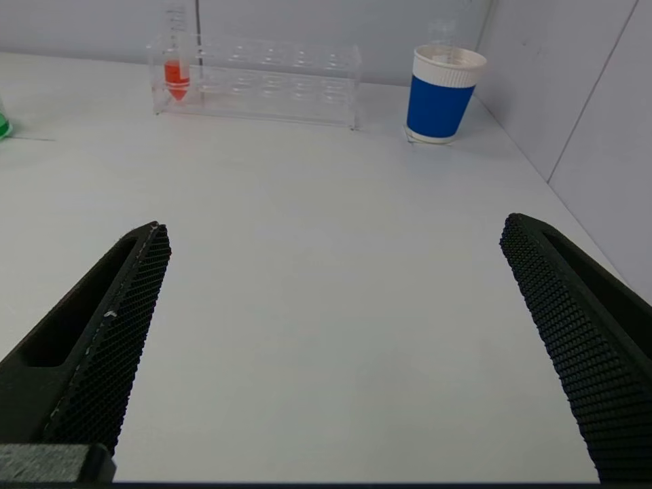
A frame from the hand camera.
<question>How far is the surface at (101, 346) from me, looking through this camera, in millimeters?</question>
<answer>81</answer>
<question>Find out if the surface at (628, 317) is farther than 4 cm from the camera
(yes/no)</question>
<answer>Yes</answer>
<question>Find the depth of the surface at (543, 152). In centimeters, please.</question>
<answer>48.5</answer>
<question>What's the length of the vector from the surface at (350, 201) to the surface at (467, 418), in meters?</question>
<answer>0.216</answer>
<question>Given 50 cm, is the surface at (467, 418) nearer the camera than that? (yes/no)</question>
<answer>Yes</answer>
